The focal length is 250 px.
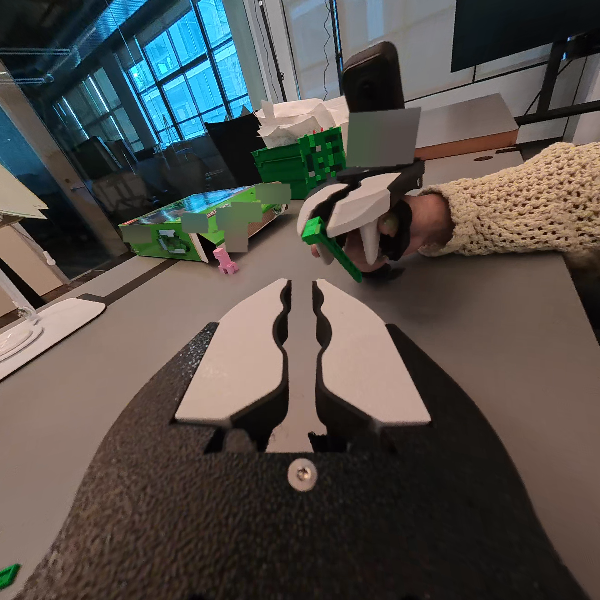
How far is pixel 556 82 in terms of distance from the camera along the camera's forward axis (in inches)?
99.87

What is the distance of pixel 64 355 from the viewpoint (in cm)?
31.9

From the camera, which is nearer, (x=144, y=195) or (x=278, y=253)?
(x=278, y=253)

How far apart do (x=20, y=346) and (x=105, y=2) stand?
5459mm

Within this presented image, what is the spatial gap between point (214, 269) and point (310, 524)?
0.421m

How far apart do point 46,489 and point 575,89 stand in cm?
432.1

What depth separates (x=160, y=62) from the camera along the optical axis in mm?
4231

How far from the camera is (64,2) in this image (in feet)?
10.583

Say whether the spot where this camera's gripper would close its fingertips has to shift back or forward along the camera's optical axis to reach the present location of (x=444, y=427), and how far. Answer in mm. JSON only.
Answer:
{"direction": "back", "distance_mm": 82}

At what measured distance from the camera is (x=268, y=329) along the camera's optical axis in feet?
0.302

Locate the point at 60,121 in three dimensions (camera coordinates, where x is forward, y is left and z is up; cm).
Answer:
(380.3, 362.3, 269.8)

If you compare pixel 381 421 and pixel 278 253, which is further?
pixel 278 253

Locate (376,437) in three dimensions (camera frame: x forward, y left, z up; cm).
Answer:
(6.0, -1.8, -3.3)

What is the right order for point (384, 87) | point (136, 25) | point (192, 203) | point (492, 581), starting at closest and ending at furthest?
point (492, 581) < point (384, 87) < point (192, 203) < point (136, 25)

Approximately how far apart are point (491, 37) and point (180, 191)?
350.8 cm

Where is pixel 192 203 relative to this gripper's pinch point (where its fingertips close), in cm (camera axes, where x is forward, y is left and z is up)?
(40.4, 23.5, 20.0)

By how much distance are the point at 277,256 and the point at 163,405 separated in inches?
14.00

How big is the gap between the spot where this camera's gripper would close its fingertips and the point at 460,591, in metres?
0.121

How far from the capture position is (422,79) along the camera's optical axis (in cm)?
305.3

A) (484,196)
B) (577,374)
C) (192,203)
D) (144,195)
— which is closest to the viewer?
(577,374)

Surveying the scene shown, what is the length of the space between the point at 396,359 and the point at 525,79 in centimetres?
417.8

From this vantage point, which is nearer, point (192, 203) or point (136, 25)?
point (192, 203)

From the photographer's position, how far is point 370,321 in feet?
0.316

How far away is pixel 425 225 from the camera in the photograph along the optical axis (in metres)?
0.250

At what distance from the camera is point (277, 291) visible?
113 mm

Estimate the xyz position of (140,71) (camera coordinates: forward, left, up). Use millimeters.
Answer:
(4345, 2759, 3951)

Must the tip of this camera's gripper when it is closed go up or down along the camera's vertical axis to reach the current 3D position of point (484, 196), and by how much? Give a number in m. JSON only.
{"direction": "up", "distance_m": 0.091}
